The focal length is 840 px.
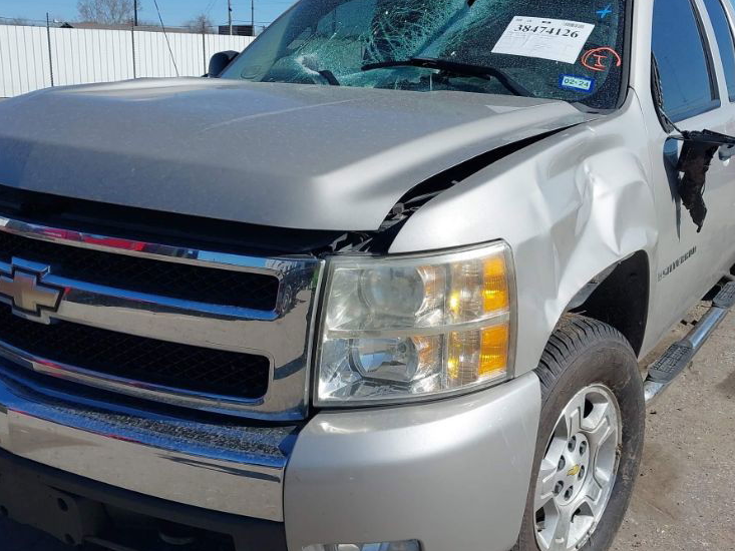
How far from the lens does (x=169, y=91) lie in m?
2.85

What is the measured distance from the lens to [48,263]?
2.08m

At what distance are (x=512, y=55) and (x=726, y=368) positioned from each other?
2.44 m

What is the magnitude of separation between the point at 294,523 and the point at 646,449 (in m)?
2.22

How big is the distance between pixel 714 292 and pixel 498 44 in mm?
2704

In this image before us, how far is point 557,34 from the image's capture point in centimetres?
301

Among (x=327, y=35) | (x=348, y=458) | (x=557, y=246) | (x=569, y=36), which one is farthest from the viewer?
(x=327, y=35)

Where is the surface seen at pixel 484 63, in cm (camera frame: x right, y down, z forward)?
(43, -77, 300)

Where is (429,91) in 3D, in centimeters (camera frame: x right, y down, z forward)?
(22, -64, 290)

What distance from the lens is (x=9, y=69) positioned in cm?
2934

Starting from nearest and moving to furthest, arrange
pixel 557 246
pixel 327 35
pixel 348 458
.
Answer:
pixel 348 458 < pixel 557 246 < pixel 327 35

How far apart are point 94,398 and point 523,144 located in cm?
129

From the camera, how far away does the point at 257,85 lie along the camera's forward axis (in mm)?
3066

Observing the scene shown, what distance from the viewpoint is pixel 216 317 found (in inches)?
73.1

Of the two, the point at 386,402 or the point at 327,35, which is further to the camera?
the point at 327,35

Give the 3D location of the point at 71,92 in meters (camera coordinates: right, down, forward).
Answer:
(-0.96, -0.60, 2.75)

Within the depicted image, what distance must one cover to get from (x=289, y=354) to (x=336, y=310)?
14cm

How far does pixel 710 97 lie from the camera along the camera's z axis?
3.61 meters

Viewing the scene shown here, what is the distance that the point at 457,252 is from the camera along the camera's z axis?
1.83 metres

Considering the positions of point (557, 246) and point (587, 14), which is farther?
point (587, 14)

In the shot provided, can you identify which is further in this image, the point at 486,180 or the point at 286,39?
the point at 286,39

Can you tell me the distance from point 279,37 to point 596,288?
201 centimetres

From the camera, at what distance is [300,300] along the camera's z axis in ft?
5.87
